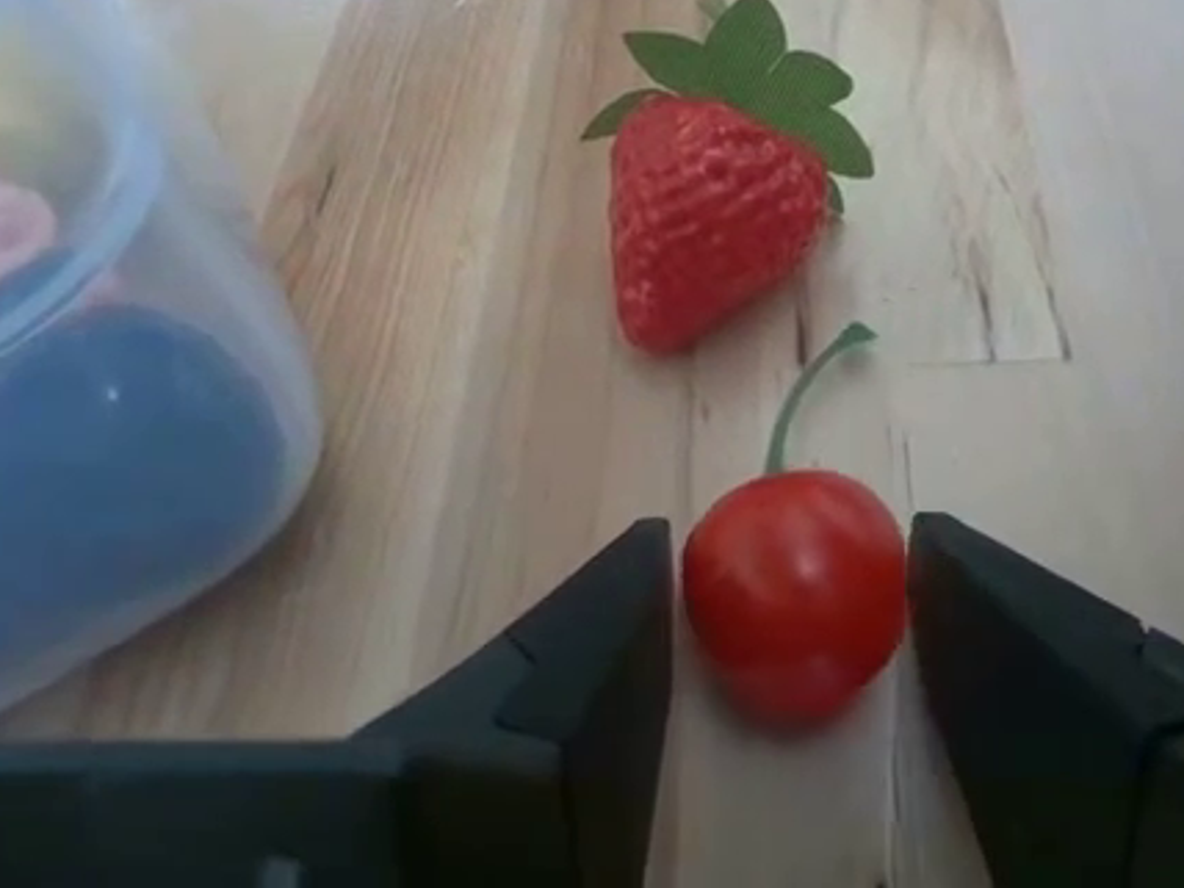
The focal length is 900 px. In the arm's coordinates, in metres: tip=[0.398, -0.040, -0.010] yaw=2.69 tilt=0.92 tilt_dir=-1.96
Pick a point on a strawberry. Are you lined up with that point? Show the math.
Strawberry: at (720, 183)
Where the gripper would land, going straight down: (796, 551)
Gap right in the picture ≈ -0.007 m
Gap up in the picture ≈ 0.042 m
Picture right, in the arm's axes = (cos(yaw), sin(yaw)) = (cos(2.69), sin(2.69)) = (-0.900, 0.436)
Picture up, in the arm's axes = (-sin(yaw), cos(yaw)) = (-0.436, -0.900)
Move = gap right · picture right + gap up · picture up = -0.007 · (-0.900, 0.436) + 0.042 · (-0.436, -0.900) = (-0.012, -0.041) m
Goal = tip + move = (0.398, -0.040) + (-0.012, -0.041) = (0.386, -0.081) m
Length of the move = √((-0.012)² + (-0.041)²) = 0.043 m
Lined up (within 0.02 m)? 0.043 ≥ 0.02, so no
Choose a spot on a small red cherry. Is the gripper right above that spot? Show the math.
Small red cherry: at (795, 593)
Where the gripper would land, going straight down: (796, 551)
Gap right in the picture ≈ -0.001 m
Gap up in the picture ≈ -0.010 m
Picture right, in the arm's axes = (cos(yaw), sin(yaw)) = (cos(2.69), sin(2.69)) = (-0.900, 0.436)
Picture up, in the arm's axes = (-sin(yaw), cos(yaw)) = (-0.436, -0.900)
Move = gap right · picture right + gap up · picture up = -0.001 · (-0.900, 0.436) + (-0.010) · (-0.436, -0.900) = (0.005, 0.009) m
Goal = tip + move = (0.398, -0.040) + (0.005, 0.009) = (0.403, -0.031) m
Length of the move = √(0.005² + 0.009²) = 0.010 m
Lined up (within 0.02 m)? 0.010 < 0.02, so yes
